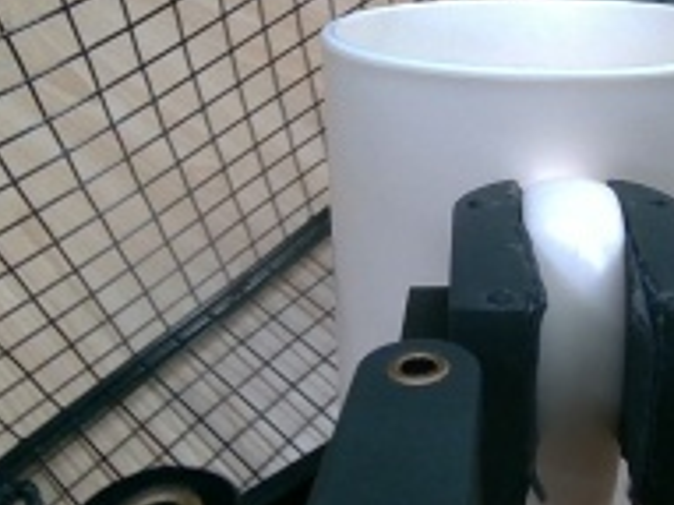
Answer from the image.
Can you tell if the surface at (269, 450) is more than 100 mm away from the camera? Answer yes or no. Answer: yes
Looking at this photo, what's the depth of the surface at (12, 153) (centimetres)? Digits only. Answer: 34.8
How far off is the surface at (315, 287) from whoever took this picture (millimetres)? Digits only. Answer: 282
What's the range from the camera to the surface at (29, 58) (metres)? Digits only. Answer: 0.391
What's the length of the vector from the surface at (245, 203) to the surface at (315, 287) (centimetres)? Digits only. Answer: 5.2
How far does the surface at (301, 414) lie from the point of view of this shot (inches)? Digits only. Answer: 9.9
